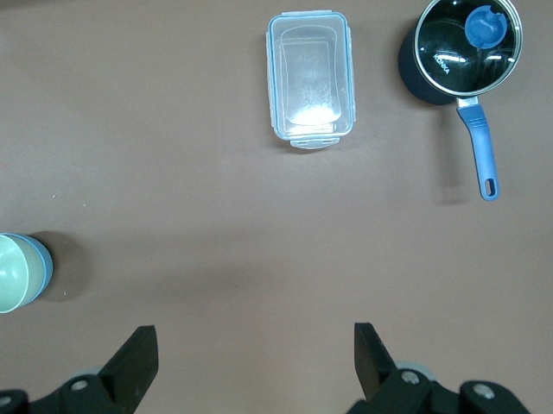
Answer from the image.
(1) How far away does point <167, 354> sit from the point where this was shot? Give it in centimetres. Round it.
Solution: Close to 65 centimetres.
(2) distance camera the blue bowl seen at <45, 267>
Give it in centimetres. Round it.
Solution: Maybe 59 centimetres.
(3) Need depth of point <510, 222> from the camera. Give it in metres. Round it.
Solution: I'd say 0.63 metres.
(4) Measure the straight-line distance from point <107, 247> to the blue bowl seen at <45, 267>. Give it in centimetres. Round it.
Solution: approx 10 centimetres
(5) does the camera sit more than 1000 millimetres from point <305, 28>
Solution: No
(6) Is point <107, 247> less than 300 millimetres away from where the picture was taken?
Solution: No
